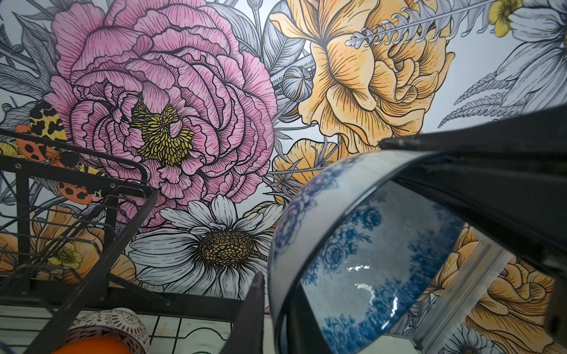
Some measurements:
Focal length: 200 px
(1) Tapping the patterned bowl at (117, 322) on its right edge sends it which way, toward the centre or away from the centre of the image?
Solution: away from the centre
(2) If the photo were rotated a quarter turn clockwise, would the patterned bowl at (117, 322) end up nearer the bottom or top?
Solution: top
